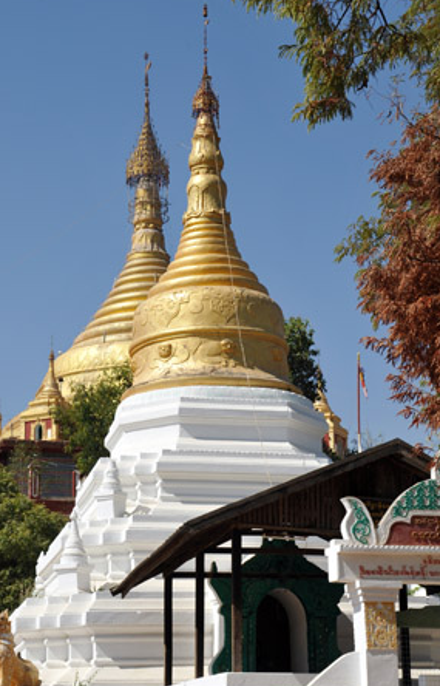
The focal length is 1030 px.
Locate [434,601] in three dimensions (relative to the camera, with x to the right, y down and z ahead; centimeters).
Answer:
(390, 470, 1874)

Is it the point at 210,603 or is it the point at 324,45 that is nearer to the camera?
the point at 324,45

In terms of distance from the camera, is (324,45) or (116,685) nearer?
(324,45)

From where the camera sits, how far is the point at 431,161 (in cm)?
985

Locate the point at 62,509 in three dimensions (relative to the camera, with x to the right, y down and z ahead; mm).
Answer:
(-6581, 6935, 42900)

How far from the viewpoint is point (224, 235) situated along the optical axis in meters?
29.3

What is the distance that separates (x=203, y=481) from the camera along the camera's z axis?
22532 millimetres

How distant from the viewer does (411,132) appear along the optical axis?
10.2 metres

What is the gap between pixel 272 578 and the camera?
49.7 feet

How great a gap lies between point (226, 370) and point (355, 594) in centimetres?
1550

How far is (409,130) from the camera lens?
33.3ft

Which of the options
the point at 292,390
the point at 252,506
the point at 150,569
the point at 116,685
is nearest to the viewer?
the point at 252,506

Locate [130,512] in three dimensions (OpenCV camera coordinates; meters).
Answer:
(-1.87, 3.54, 21.50)

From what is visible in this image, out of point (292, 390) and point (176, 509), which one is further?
point (292, 390)

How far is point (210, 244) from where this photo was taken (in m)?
28.7

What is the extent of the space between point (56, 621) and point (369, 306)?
34.1 feet

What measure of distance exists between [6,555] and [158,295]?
857cm

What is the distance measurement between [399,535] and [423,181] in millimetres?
3569

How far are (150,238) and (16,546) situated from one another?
22.2 m

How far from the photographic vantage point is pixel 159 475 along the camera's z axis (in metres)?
22.4

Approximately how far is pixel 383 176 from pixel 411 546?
3734 mm

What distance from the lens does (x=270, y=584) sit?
15.3 meters

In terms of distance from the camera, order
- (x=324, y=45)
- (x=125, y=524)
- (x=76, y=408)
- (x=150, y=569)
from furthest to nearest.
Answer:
(x=76, y=408) > (x=125, y=524) > (x=150, y=569) > (x=324, y=45)
